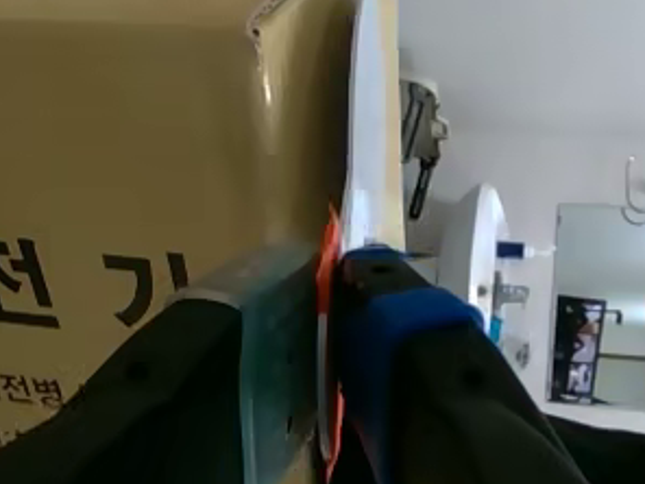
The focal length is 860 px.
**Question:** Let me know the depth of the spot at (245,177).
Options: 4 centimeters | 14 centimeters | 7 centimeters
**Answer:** 14 centimeters

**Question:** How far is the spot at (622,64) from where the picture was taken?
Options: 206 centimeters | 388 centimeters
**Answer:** 206 centimeters

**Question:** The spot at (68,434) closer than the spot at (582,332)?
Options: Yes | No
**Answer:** Yes

